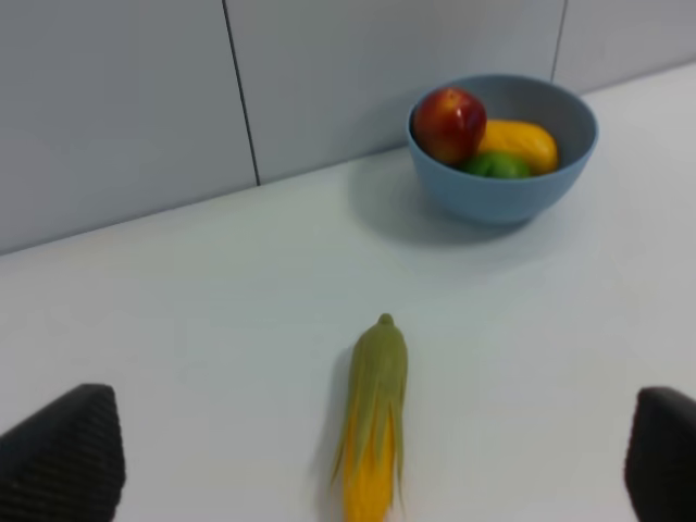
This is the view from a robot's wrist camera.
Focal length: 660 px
the corn seen at x=371, y=445 fingertip range: 39 centimetres
